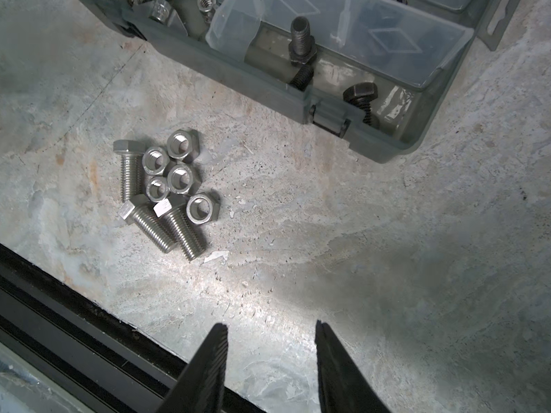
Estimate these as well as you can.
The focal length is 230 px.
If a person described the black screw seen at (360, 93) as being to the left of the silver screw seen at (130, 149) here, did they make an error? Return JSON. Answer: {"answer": "yes"}
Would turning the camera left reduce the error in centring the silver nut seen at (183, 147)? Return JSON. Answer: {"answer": "yes"}
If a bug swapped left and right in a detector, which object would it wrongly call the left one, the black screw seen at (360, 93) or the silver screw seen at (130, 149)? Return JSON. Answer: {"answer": "the black screw"}
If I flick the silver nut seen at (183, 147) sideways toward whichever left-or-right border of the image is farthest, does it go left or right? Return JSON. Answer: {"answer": "right"}
